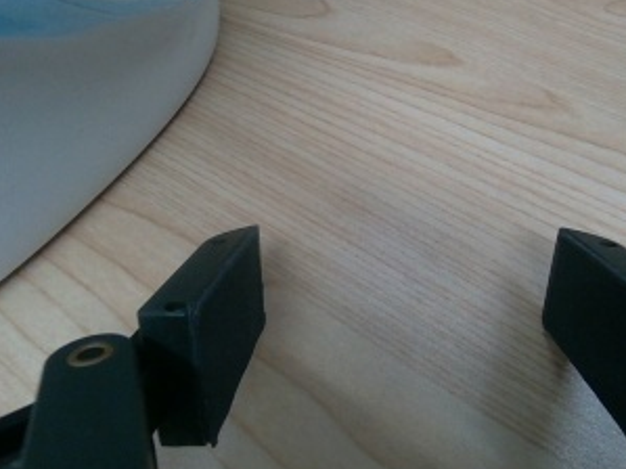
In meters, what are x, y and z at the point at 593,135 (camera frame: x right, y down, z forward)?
(0.082, -0.029, 0.125)

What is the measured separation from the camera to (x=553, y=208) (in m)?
0.115

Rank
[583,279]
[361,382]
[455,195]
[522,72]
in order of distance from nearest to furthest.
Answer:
[583,279]
[361,382]
[455,195]
[522,72]

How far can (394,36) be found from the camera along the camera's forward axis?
0.504ft

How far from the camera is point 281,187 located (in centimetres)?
12.7

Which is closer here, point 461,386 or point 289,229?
point 461,386

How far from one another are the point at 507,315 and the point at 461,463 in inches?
1.36

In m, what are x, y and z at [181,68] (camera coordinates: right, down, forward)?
(-0.037, -0.048, 0.136)

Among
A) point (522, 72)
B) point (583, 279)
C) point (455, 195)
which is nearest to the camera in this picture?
point (583, 279)

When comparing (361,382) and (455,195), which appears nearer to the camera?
(361,382)

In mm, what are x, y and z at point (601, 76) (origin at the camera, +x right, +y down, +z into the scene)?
(92, -50, 136)

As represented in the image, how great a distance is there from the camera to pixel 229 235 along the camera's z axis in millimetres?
90

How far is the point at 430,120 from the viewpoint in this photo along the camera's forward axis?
0.134 meters

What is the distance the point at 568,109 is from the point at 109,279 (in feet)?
0.450

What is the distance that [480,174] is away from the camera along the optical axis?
122mm

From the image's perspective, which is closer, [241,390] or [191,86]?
[241,390]

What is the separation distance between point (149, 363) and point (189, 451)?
3.9 centimetres

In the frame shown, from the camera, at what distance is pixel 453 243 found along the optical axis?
113 millimetres

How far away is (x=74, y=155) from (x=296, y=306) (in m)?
0.064

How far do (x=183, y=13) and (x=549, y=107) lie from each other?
0.349 feet

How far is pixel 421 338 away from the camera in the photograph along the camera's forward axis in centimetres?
10.2

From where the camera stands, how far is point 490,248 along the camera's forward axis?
111 millimetres

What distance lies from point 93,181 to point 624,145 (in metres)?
0.147
